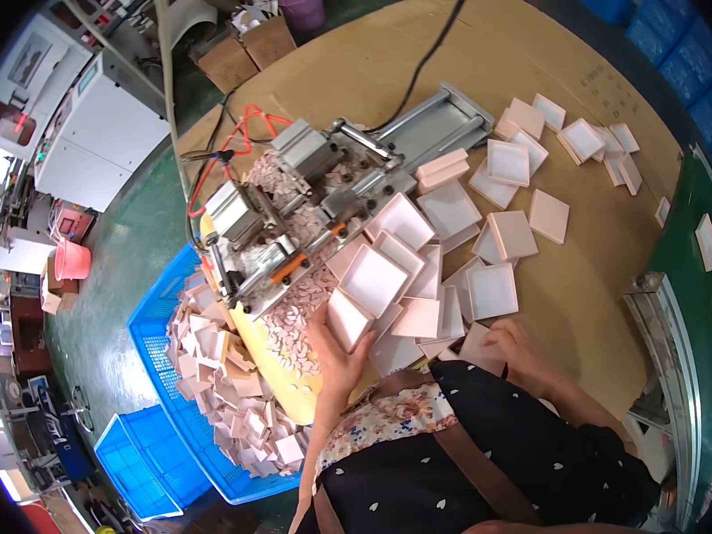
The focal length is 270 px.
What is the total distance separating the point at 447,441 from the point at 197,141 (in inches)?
32.13

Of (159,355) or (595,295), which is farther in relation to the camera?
(159,355)

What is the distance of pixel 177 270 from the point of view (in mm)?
805

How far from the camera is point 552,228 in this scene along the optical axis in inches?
15.34

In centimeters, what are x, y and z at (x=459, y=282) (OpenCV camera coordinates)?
(16.8, 2.4, 42.4)

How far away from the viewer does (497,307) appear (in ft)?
1.265

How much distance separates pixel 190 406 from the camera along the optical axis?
807 millimetres

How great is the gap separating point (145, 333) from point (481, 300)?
1147 mm

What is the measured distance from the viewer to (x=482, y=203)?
437mm

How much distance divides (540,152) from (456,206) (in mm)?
219

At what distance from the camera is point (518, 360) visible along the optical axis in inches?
12.19

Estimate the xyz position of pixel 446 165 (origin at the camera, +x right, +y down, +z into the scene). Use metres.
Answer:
(0.133, -0.151, 0.371)

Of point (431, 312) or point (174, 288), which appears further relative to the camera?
point (174, 288)

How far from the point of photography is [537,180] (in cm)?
41.3

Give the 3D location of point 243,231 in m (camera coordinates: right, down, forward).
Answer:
(-0.183, -0.057, 0.415)

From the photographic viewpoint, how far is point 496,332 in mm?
352

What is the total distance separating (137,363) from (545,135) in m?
2.389

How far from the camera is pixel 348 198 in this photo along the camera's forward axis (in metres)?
0.368

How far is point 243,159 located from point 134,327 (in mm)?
807

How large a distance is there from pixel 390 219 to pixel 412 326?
0.166 meters
